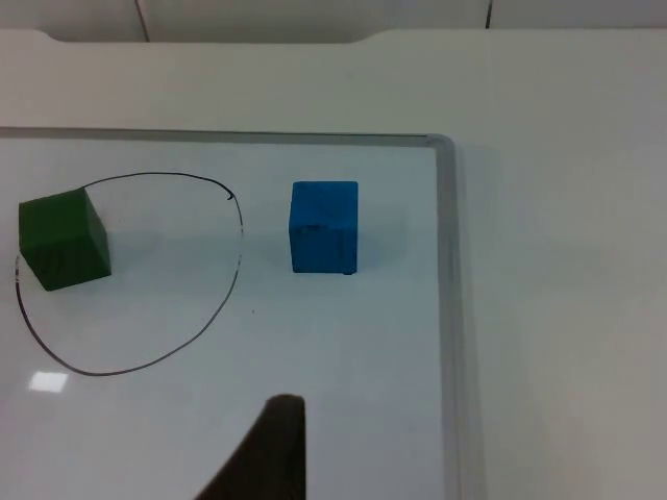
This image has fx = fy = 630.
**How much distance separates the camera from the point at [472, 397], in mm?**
Around 414 millimetres

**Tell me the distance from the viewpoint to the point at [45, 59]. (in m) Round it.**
Around 0.70 metres

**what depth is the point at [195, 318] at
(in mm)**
Around 463 millimetres

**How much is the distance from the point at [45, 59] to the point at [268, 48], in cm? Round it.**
Around 24 centimetres

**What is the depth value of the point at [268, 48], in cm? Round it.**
Around 71 centimetres

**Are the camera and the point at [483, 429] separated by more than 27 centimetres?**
Yes

